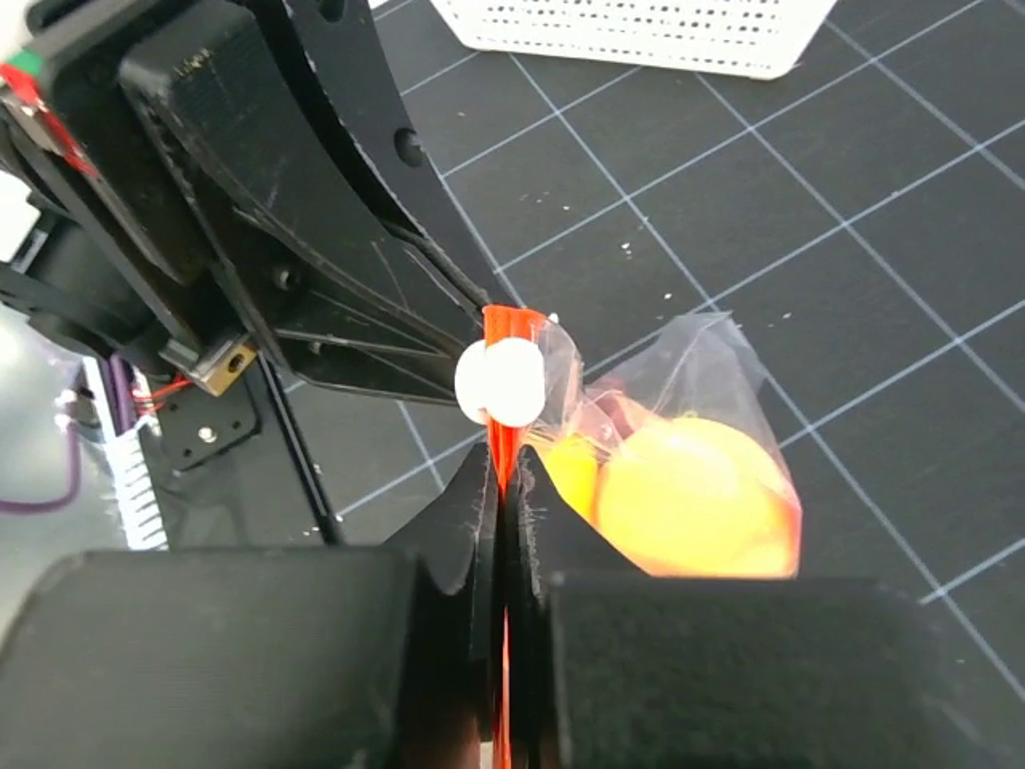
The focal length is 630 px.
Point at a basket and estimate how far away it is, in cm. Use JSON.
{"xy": [748, 39], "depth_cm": 43.1}
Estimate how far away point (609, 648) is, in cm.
3.2
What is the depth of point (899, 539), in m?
0.348
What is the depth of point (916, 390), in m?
0.374
